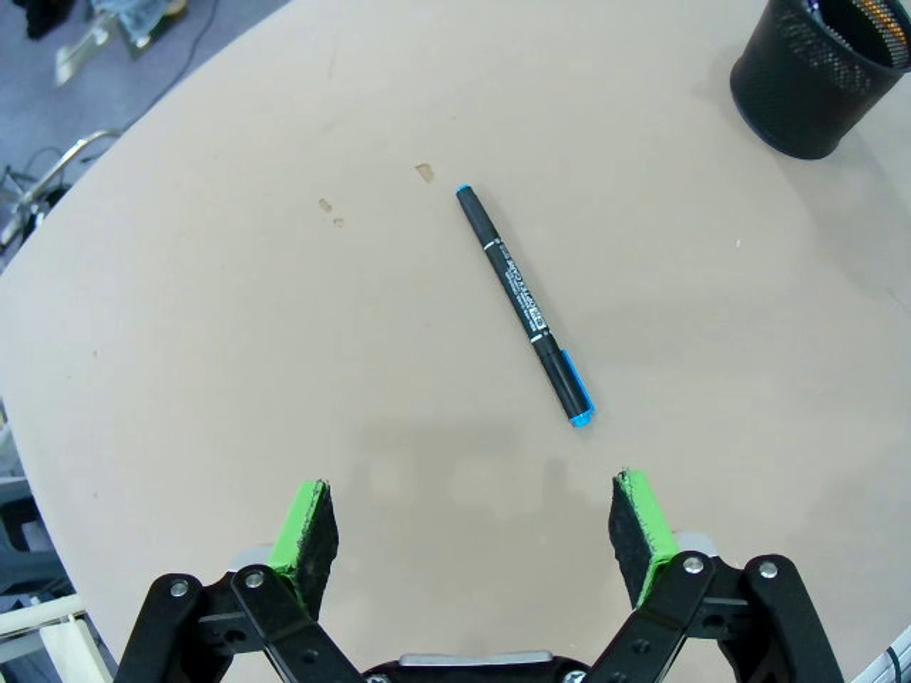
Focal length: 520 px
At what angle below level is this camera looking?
79 deg
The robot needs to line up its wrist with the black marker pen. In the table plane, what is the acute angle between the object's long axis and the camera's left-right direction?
64 deg
